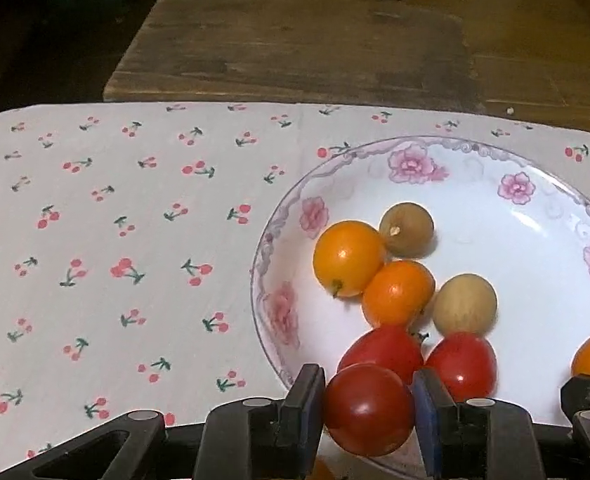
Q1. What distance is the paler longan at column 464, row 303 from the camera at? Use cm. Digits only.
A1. 21.6

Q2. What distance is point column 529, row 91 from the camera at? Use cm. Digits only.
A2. 78.6

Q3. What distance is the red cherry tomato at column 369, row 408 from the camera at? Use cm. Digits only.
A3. 13.6

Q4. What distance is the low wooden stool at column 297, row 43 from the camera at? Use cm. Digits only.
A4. 39.0

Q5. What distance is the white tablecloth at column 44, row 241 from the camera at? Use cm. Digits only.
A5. 27.0

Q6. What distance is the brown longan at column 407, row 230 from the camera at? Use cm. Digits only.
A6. 24.4

